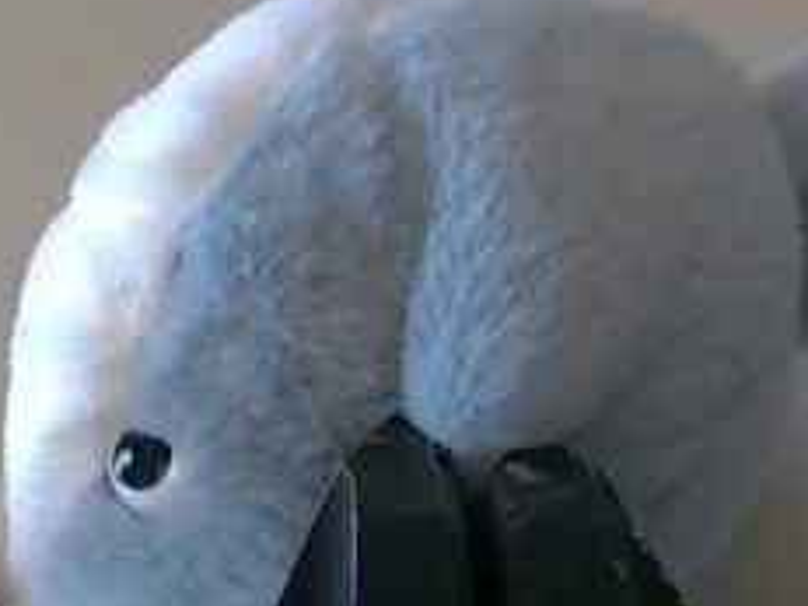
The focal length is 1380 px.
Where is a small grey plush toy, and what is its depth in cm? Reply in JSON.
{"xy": [480, 201], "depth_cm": 11.3}
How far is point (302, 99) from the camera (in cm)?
11.5
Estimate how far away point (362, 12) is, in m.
0.121
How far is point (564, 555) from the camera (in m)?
0.098
